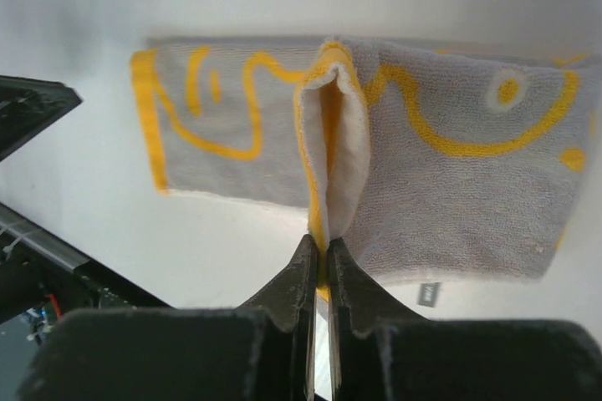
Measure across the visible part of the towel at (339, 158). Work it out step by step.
Actual span ~ 31.5 cm
Endpoints: (147, 145), (579, 175)
Apparent span = sqrt((579 - 147)**2 + (175 - 145)**2) = 433 px
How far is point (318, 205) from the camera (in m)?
0.132
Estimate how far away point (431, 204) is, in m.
0.218
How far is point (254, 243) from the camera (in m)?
0.314
